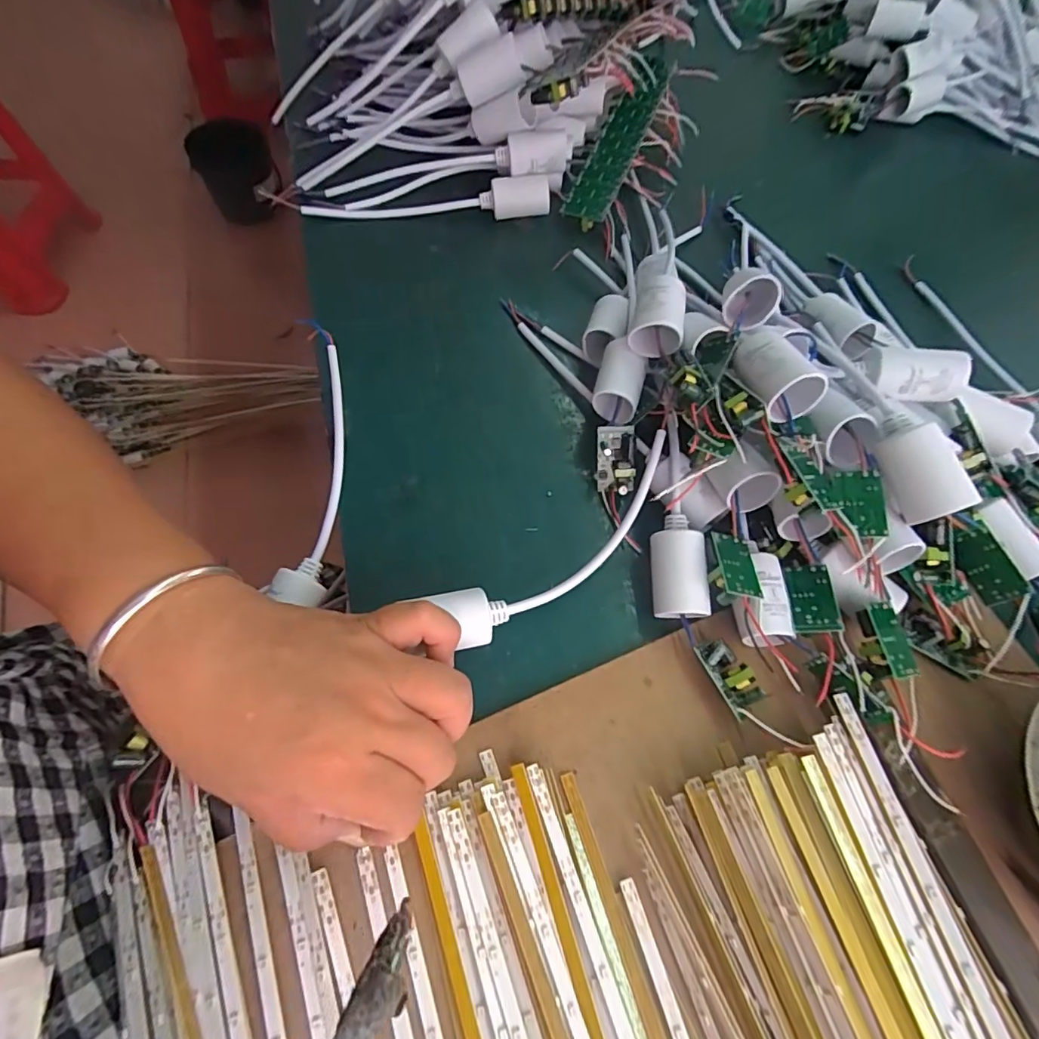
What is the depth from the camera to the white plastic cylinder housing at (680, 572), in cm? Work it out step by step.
Edge pixels: (672, 513), (680, 619)
True size parallel to the image plane ~ 5.5 cm
Size in the image = sqrt((680 - 672)**2 + (619 - 513)**2) = 106 px
Focal length ~ 530 px
Depth = focal length * true size / size in the image = 530 * 5.5 / 106 = 27.5 cm
